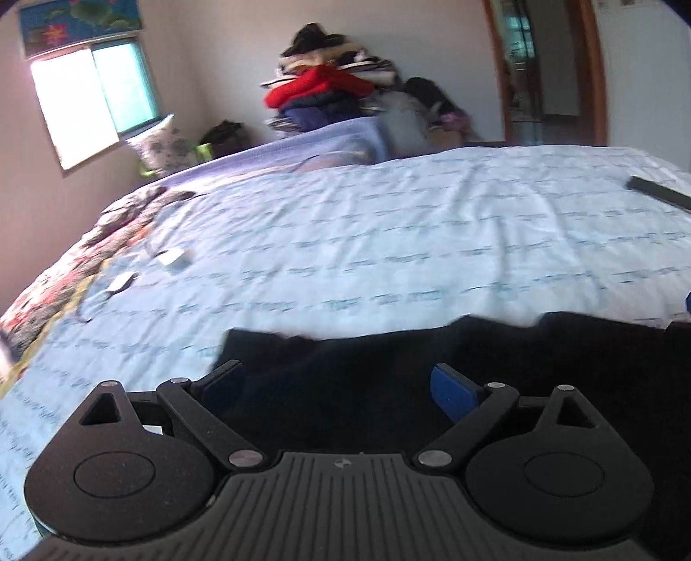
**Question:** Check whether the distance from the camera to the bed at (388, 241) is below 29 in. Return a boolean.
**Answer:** true

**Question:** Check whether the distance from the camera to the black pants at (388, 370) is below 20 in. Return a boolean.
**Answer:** true

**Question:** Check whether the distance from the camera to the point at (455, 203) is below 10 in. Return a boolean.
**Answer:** false

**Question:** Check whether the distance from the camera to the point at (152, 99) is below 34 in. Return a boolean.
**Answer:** false

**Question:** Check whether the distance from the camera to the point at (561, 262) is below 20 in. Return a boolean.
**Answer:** true

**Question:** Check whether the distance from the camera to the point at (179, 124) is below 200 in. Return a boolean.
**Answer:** true

